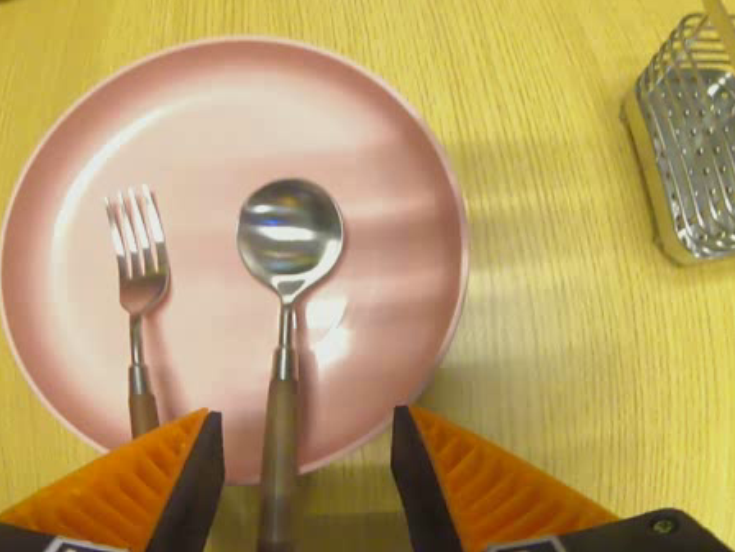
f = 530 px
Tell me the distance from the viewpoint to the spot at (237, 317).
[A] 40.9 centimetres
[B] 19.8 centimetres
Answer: [B] 19.8 centimetres
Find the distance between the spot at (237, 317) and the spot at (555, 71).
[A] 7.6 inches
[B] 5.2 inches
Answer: [A] 7.6 inches
